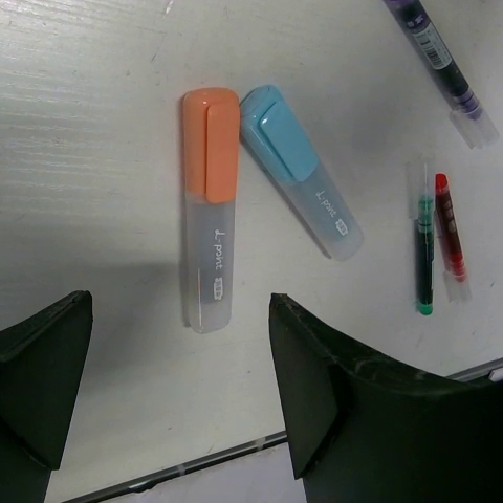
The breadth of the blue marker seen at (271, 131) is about 2 centimetres.
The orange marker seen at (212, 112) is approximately 2 centimetres in width.
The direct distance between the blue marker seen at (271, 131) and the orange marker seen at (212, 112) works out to 3 centimetres.
